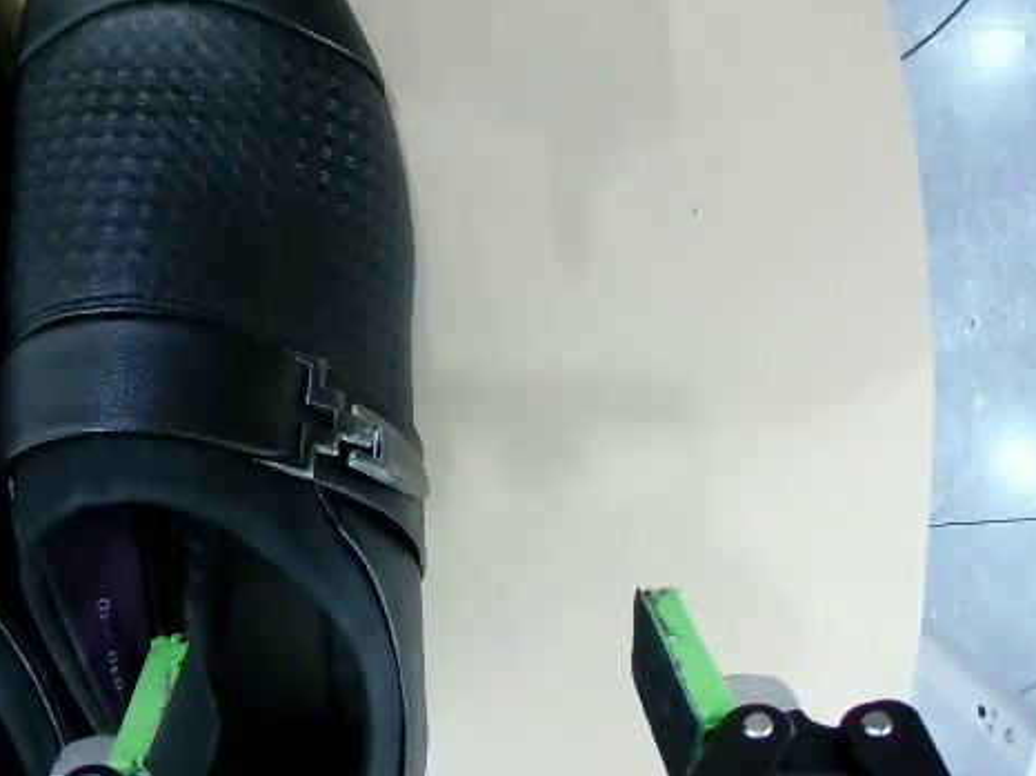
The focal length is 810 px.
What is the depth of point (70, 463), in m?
0.141
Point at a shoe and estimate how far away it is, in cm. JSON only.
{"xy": [210, 439], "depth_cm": 14.3}
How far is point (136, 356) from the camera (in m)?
0.146
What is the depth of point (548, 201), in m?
0.202
